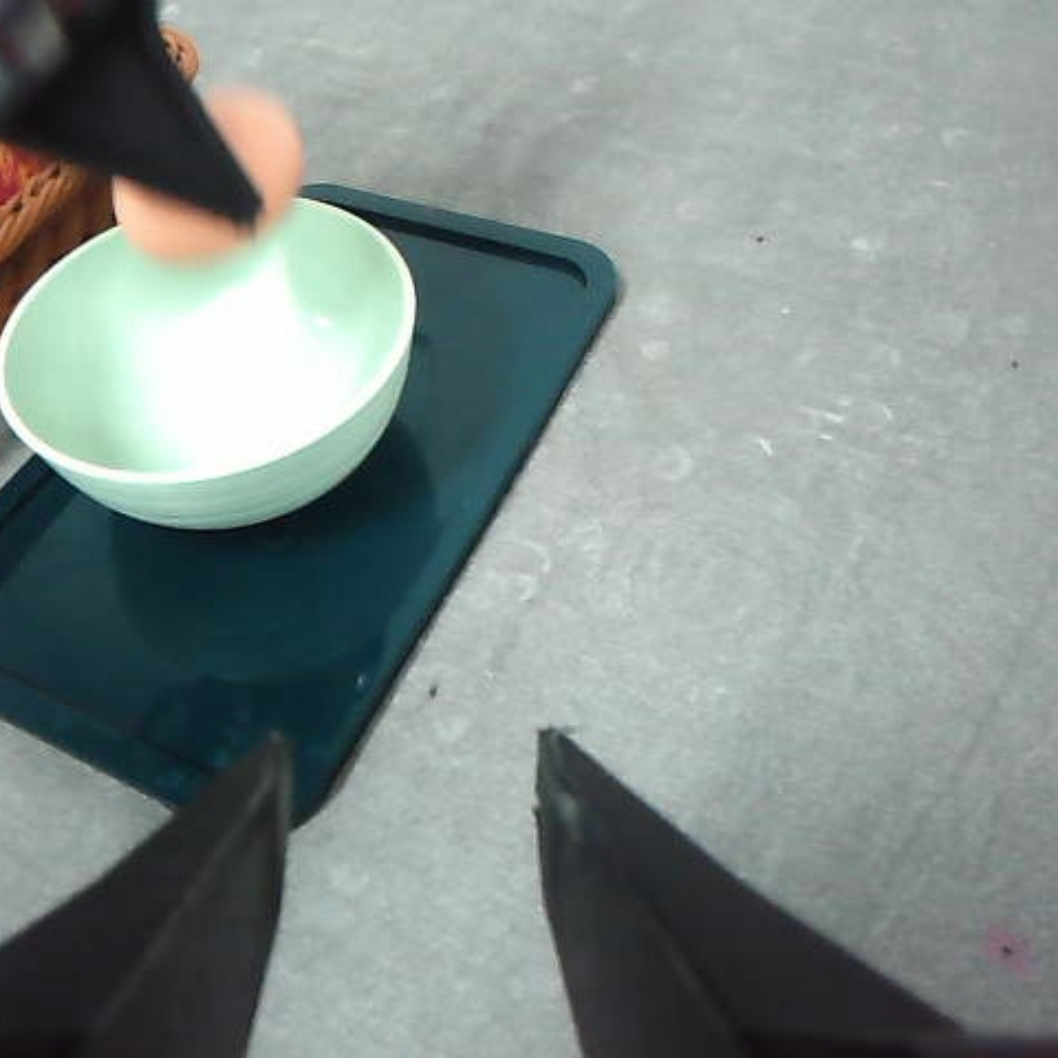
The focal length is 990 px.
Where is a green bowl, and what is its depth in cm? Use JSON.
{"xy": [201, 395], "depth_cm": 36.5}
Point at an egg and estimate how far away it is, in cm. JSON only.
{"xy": [173, 230], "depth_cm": 28.9}
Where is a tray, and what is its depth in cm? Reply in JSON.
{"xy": [148, 649], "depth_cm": 31.5}
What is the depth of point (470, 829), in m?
0.274
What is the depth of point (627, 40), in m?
0.510
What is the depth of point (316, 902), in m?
0.267
